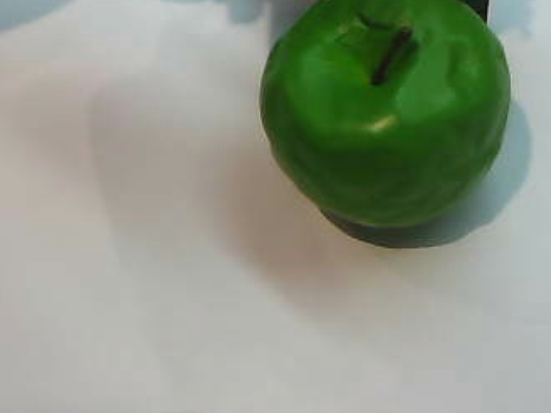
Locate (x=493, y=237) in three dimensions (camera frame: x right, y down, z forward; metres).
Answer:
(0.075, 0.010, 0.273)

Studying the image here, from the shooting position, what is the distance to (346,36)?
23.9 centimetres

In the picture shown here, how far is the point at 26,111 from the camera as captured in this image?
0.335 m

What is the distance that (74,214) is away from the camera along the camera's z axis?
30.9 centimetres

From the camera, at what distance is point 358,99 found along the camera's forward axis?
8.97 inches

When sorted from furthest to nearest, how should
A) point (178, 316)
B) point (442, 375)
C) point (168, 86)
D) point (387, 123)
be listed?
point (168, 86), point (178, 316), point (442, 375), point (387, 123)

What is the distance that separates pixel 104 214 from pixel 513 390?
0.534 feet

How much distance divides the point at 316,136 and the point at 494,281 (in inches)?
3.37

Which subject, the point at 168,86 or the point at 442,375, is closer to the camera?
the point at 442,375

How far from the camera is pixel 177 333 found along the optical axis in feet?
0.924

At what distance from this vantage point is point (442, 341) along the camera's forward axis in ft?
0.863

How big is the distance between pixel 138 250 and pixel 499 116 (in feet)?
0.471

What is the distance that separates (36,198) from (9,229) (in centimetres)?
1.6

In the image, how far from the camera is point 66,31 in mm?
349

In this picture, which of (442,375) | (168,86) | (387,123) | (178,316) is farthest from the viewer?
(168,86)

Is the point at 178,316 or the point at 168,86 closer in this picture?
the point at 178,316

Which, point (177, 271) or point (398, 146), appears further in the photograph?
point (177, 271)

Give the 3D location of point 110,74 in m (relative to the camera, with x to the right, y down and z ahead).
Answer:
(-0.074, -0.059, 0.333)

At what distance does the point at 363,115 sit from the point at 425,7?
0.041m

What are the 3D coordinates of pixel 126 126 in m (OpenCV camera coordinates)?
(-0.063, -0.034, 0.321)

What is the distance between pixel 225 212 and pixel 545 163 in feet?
0.386

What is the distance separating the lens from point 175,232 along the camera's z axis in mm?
297

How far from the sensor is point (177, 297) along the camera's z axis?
0.941 feet
